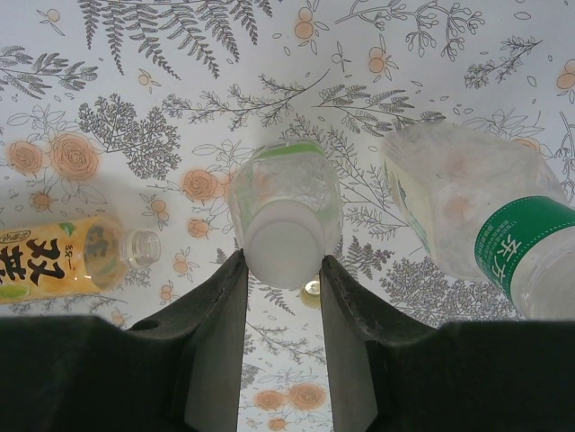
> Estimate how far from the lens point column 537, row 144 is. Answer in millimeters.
around 274 millimeters
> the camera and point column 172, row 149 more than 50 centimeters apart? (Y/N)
N
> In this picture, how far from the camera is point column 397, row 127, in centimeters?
around 27.4 centimeters
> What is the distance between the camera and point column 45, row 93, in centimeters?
around 27.3 centimeters
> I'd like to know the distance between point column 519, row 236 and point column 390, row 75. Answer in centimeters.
around 17.5 centimeters
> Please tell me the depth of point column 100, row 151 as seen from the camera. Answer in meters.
around 0.289 meters
